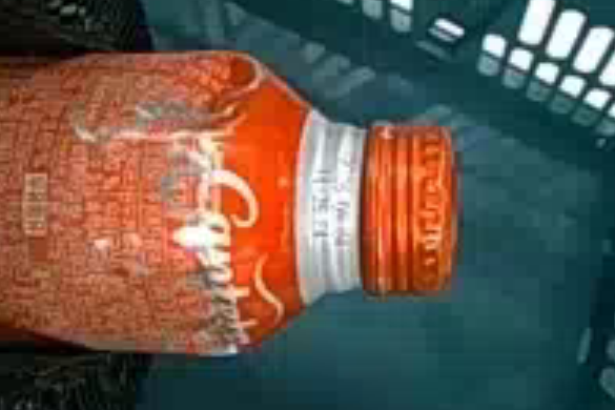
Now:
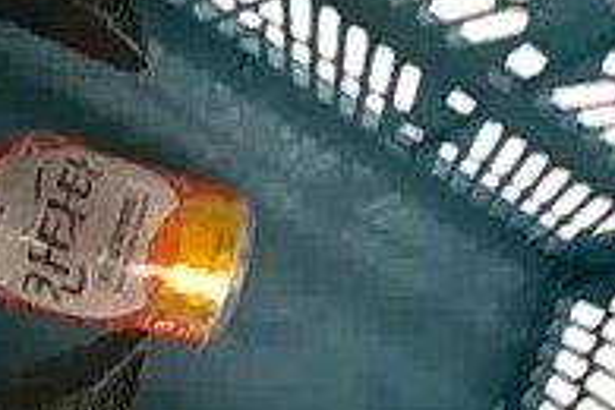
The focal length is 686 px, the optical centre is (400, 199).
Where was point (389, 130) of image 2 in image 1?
[423, 28]
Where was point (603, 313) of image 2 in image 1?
out of view
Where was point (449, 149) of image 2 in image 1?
[495, 41]
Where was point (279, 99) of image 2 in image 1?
[295, 12]
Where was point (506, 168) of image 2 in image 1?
[563, 54]
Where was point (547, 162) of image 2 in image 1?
[611, 38]
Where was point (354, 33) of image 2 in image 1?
out of view
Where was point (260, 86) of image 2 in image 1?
out of view
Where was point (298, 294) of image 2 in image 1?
hidden
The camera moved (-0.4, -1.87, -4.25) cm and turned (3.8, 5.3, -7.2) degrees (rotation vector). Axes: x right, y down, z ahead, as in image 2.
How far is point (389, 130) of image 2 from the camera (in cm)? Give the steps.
Match in image 1: (423, 28)
Lens distortion: small
With the camera's turn undone = (423, 28) rotated by (-3.8, -5.3, 7.2) degrees = (378, 76)
Parallax in y = 76 − 130 = -54 px
Pixels from centre = 76 − 199 = -123 px
Depth = (focal length × move down − pixels from centre × move ahead) ÷ parallax = (686 × (-1.87) − (-123) × (-4.25)) ÷ (-54) = (-1282.82 − 522.75) ÷ (-54) = -1805.57 ÷ (-54) = 33.4 cm
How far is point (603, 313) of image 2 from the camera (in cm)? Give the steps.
Match in image 1: out of view, so can't triangulate
Estimated depth ≈ 33.8 cm
